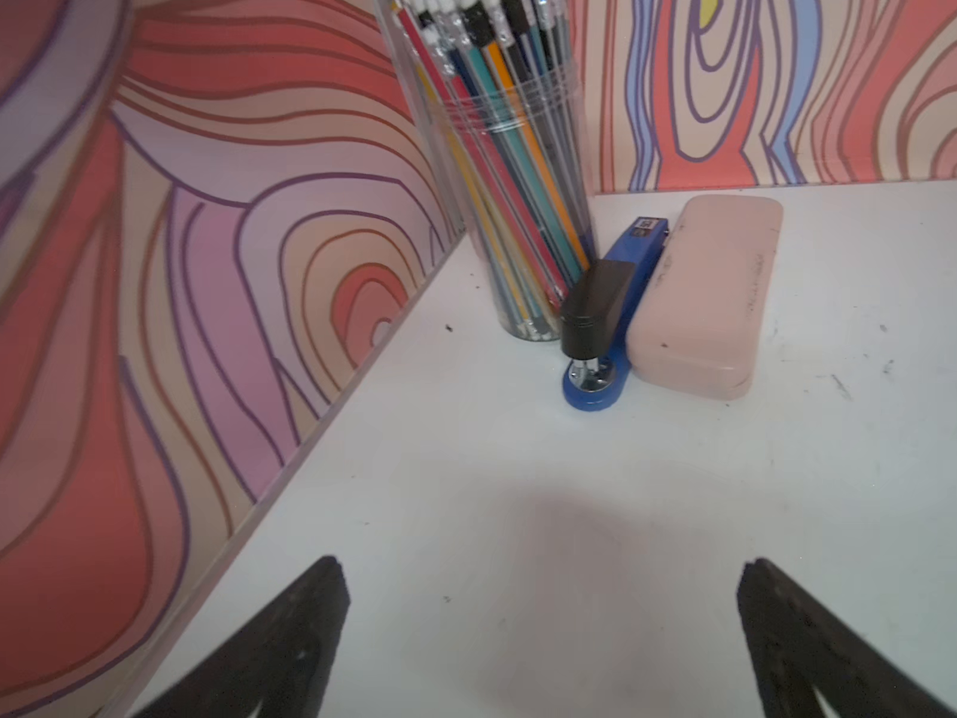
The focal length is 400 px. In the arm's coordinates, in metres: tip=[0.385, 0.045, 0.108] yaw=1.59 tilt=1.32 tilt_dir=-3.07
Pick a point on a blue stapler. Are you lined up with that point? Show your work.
Blue stapler: at (597, 310)
Spot straight below the gripper: (584, 682)
Offset right in the picture ≈ 0.026 m
Offset up in the picture ≈ 0.133 m
Picture right, in the arm's axes = (cos(yaw), sin(yaw)) = (cos(1.59), sin(1.59)) = (-0.019, 1.000)
Picture up, in the arm's axes = (-sin(yaw), cos(yaw)) = (-1.000, -0.019)
Move = offset right × picture right + offset up × picture up = 0.026 × (-0.019, 1.000) + 0.133 × (-1.000, -0.019) = (-0.133, 0.023) m
Target = tip + move = (0.385, 0.045) + (-0.133, 0.023) = (0.252, 0.068) m
Length of the move = √((-0.133)² + 0.023²) = 0.135 m
Lined up (within 0.02 m)? 0.135 ≥ 0.02, so no
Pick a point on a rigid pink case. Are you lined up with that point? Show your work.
Rigid pink case: at (692, 335)
Spot straight below the gripper: (584, 682)
Offset right in the picture ≈ 0.077 m
Offset up in the picture ≈ 0.134 m
Picture right, in the arm's axes = (cos(yaw), sin(yaw)) = (cos(1.59), sin(1.59)) = (-0.019, 1.000)
Picture up, in the arm's axes = (-sin(yaw), cos(yaw)) = (-1.000, -0.019)
Move = offset right × picture right + offset up × picture up = 0.077 × (-0.019, 1.000) + 0.134 × (-1.000, -0.019) = (-0.135, 0.074) m
Target = tip + move = (0.385, 0.045) + (-0.135, 0.074) = (0.250, 0.119) m
Length of the move = √((-0.135)² + 0.074²) = 0.154 m
Lined up (within 0.02 m)? 0.154 ≥ 0.02, so no
